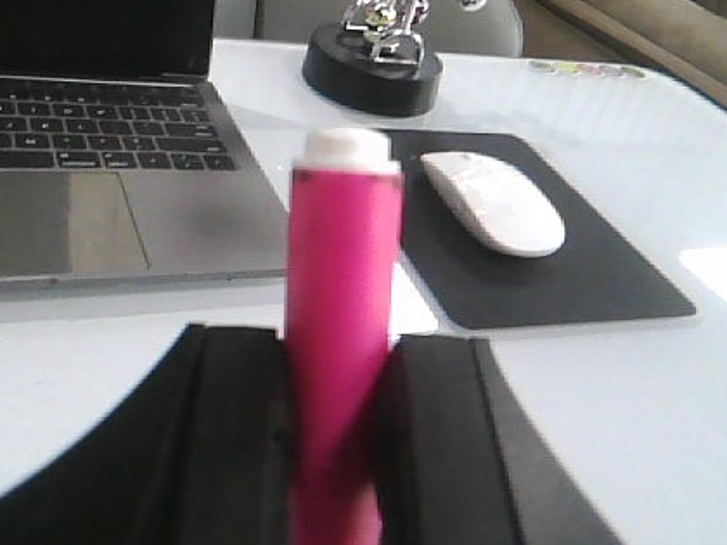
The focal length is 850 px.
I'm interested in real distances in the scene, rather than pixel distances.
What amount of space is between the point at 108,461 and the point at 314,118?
1.698 ft

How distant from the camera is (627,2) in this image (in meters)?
1.415

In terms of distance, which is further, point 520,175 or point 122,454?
point 520,175

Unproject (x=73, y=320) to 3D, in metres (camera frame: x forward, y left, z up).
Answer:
(0.365, 0.125, -0.021)

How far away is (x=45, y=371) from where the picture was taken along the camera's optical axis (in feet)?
1.114

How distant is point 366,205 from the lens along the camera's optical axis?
0.338 feet

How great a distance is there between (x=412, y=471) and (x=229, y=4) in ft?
2.632

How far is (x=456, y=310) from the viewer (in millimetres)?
439

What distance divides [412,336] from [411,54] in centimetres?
55.1

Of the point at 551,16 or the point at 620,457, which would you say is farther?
the point at 551,16

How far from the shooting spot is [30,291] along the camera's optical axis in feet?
1.217

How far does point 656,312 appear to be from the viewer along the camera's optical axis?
488mm

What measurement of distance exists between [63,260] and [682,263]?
37.7cm

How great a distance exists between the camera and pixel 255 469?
0.087 meters

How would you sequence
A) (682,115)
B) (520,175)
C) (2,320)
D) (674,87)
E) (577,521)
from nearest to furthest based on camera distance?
(577,521)
(2,320)
(520,175)
(682,115)
(674,87)

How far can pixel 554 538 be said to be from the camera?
3.11 inches

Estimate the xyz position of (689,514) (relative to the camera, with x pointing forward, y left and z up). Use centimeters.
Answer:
(37.1, -13.6, -10.0)

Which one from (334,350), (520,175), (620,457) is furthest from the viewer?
(520,175)

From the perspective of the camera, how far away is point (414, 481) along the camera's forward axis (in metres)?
0.085

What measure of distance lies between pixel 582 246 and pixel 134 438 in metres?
0.471

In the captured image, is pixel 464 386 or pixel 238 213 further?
pixel 238 213

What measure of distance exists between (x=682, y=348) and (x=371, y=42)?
308 mm

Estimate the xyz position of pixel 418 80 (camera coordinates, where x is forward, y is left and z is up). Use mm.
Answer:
(614, -40, 141)
